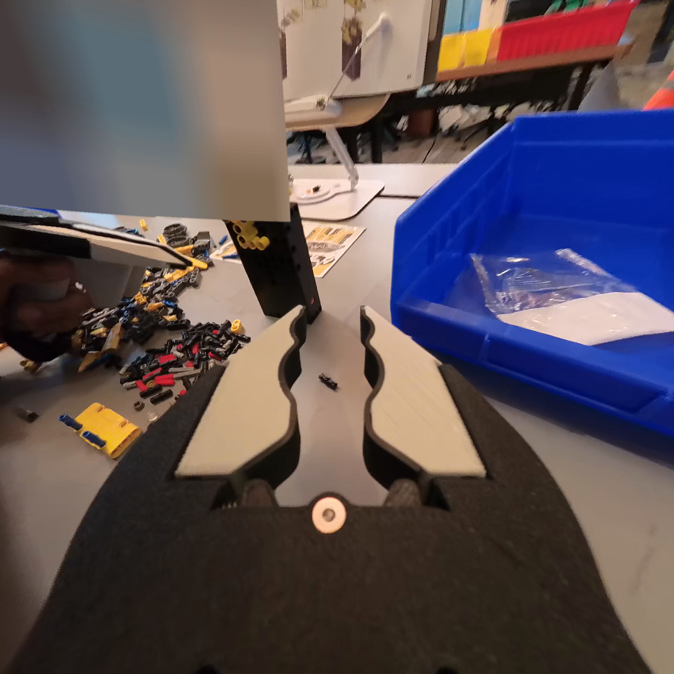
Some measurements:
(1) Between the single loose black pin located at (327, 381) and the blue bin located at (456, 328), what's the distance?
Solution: ~9.7 centimetres
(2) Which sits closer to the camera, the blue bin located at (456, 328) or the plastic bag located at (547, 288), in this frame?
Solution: the blue bin
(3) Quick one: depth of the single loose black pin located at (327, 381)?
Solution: ~21.3 centimetres
